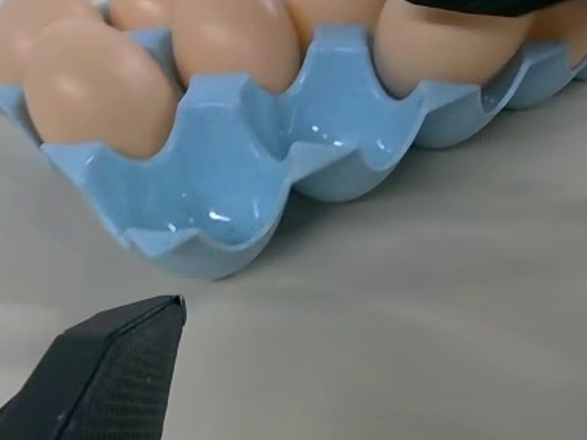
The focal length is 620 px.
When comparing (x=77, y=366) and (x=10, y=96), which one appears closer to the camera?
(x=77, y=366)

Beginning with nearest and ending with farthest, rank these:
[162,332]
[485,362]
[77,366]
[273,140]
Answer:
[77,366], [162,332], [485,362], [273,140]

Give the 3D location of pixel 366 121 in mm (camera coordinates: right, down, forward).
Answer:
(24, -31, 201)

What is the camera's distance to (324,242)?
201 millimetres

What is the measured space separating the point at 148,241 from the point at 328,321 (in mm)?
52

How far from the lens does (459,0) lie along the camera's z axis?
0.568ft

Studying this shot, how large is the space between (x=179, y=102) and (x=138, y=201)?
0.03m

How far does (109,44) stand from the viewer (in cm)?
18.8

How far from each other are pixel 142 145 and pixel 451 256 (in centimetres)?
9.7

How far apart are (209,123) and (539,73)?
11.4 centimetres

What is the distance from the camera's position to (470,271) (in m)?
0.18

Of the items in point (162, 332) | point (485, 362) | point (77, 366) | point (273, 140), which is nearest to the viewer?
point (77, 366)

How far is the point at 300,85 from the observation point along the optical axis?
0.665 feet

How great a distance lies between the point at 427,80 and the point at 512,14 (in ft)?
0.10

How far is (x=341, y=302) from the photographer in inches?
6.94

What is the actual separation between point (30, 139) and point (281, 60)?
80 mm

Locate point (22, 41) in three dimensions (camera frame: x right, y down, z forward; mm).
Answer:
(-84, -55, 207)

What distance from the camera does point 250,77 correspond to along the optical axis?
0.626 ft

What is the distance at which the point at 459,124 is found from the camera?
0.20 metres

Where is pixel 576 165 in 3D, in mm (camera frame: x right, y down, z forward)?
(102, -20, 218)

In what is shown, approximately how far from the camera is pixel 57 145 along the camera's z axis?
6.76 inches

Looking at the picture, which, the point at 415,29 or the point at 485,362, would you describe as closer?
the point at 485,362

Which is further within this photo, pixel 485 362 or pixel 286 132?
pixel 286 132
